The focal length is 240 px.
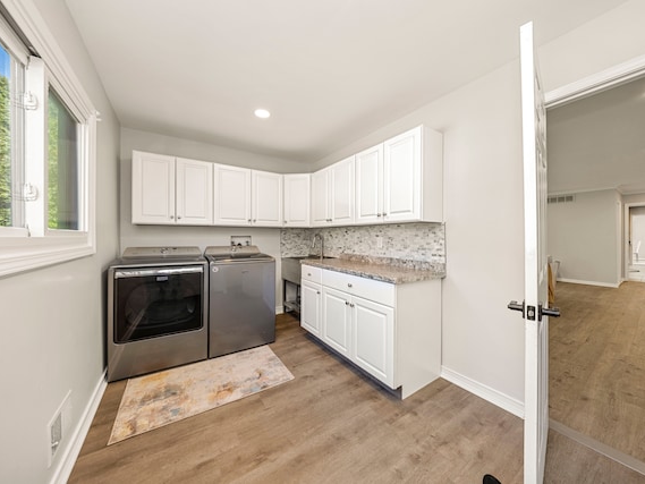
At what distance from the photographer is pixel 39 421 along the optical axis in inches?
39.9

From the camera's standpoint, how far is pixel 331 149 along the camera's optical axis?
345 centimetres

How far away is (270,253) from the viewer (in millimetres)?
3683

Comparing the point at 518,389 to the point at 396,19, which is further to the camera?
the point at 518,389

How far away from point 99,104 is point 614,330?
593cm

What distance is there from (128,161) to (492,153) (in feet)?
11.8

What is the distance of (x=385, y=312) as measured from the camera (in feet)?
6.05

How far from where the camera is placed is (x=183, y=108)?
7.66 feet

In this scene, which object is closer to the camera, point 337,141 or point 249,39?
point 249,39

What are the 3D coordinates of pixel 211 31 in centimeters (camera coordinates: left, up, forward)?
(66, 126, 146)

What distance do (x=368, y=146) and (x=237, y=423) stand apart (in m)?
2.89

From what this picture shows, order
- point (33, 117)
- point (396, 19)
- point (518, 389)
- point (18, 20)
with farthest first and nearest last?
point (518, 389) > point (396, 19) > point (33, 117) > point (18, 20)

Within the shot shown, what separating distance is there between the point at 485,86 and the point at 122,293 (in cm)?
333

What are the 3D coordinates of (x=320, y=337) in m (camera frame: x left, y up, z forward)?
(0.02, -1.02, 2.61)

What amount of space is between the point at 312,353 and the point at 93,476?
1.68 meters

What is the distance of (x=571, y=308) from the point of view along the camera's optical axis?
3.98 meters

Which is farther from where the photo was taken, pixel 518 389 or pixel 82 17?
pixel 518 389

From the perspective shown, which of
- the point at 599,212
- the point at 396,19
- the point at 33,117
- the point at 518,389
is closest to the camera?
the point at 33,117

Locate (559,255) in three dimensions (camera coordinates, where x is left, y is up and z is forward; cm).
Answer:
(-614, -35, 632)

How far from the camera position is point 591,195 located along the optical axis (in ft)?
19.3

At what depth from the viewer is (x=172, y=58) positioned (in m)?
1.68

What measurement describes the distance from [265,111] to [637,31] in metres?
2.46

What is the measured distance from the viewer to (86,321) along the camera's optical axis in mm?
1631
